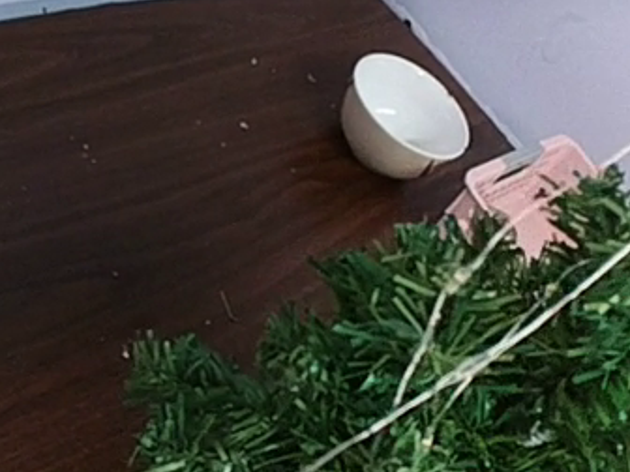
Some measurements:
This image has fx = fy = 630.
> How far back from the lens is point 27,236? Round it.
about 36 centimeters
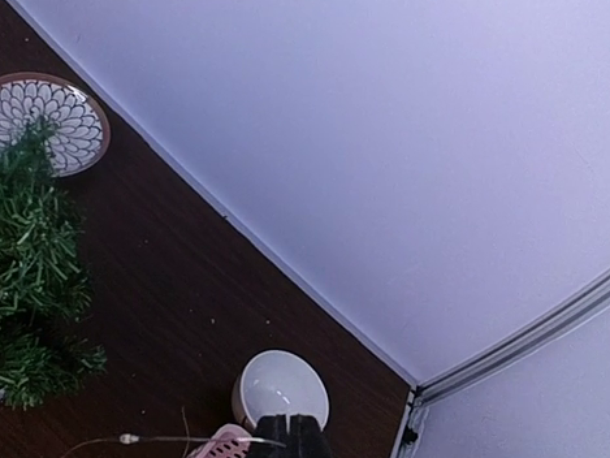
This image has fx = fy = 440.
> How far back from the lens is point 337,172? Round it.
about 62 centimeters
